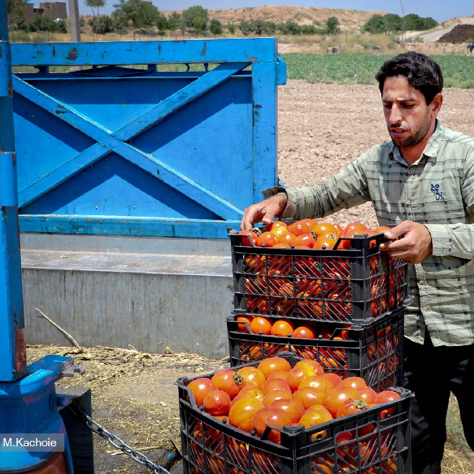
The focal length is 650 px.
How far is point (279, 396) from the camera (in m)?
2.016
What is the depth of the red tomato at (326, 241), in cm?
247.3
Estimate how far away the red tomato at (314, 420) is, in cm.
185.4
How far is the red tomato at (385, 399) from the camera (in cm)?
201.0
